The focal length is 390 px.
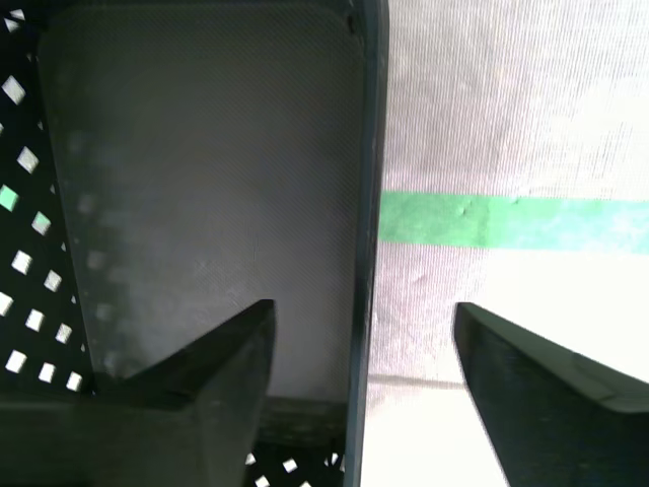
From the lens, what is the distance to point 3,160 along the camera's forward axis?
134mm

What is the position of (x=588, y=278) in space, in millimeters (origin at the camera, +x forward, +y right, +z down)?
(138, 92, 12)

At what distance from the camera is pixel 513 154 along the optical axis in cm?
12.9

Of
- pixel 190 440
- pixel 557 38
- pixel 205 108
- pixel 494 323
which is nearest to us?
pixel 190 440

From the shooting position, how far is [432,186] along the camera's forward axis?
137 mm

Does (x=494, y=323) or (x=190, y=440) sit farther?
(x=494, y=323)

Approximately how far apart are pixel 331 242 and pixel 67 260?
0.370ft

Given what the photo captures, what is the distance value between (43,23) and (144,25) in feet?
0.123

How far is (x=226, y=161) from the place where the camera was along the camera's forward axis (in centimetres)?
14.3

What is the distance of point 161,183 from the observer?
149 mm

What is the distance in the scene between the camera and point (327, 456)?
16.9 centimetres

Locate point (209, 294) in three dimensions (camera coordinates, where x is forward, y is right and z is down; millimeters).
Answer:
(161, -51, 20)

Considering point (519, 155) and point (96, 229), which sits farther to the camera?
point (96, 229)

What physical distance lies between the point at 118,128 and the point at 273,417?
136 mm

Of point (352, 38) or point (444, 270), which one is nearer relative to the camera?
point (352, 38)

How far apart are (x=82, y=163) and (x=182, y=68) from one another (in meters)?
0.057

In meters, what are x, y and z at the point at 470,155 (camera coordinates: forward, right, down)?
(0.132, 0.047, -0.030)

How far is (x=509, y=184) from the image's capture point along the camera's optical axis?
0.133 meters

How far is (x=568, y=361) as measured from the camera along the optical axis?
70 millimetres

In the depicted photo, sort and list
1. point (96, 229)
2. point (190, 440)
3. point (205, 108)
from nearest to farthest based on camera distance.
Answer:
point (190, 440) < point (205, 108) < point (96, 229)

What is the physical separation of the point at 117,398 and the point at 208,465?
0.022 metres

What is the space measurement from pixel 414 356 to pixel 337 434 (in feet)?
0.169

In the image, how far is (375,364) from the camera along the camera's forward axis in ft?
0.534
